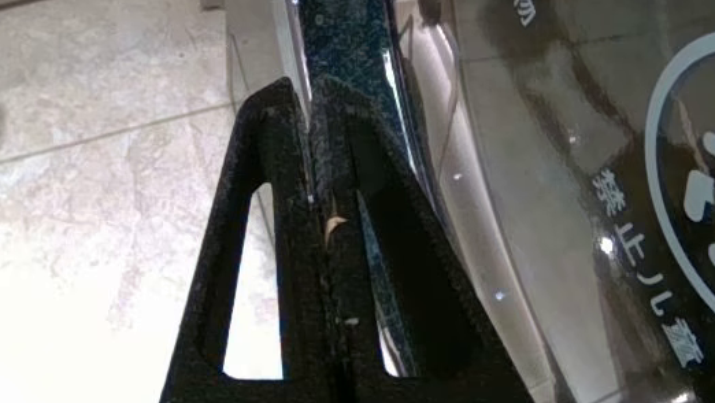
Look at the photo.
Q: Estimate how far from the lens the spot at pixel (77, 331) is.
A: 26.5 inches
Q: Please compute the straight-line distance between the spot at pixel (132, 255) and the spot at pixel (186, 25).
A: 8.2 inches
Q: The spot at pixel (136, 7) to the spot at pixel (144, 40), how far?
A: 1.3 inches
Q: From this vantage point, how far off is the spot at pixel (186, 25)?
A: 29.9 inches
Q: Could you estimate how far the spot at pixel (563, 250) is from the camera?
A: 7.5 inches
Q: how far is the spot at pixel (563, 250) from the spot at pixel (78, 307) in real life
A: 21.8 inches
